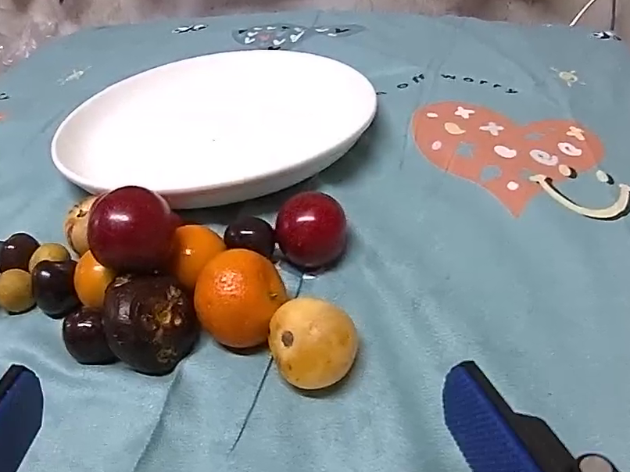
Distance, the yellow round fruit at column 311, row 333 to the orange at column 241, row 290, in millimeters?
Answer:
Somewhere around 36 mm.
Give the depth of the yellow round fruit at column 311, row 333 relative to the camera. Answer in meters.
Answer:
Looks like 0.186 m.
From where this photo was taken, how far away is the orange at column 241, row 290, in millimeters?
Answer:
Estimated at 204 mm.
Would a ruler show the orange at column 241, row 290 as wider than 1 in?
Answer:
yep
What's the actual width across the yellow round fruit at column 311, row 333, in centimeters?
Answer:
I'd put it at 3.5 cm.
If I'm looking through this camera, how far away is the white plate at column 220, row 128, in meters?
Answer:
It's 0.390 m away.
